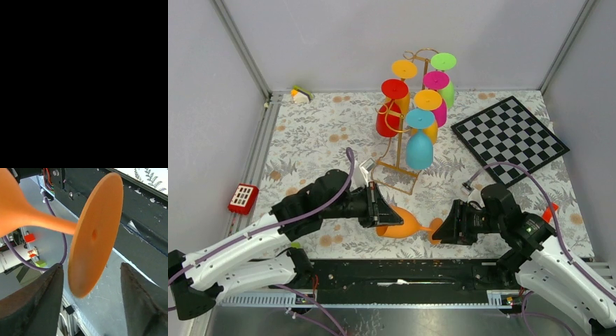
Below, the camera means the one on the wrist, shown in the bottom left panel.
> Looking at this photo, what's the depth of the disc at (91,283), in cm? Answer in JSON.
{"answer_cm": 14.3}
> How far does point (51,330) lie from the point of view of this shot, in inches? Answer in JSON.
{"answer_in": 4.5}
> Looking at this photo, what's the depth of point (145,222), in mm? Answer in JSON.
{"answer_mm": 300}
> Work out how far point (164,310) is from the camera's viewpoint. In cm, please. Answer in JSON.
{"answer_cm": 7.1}
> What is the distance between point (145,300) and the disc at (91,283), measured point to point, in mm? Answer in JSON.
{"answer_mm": 61}
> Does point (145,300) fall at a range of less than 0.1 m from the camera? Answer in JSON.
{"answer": true}
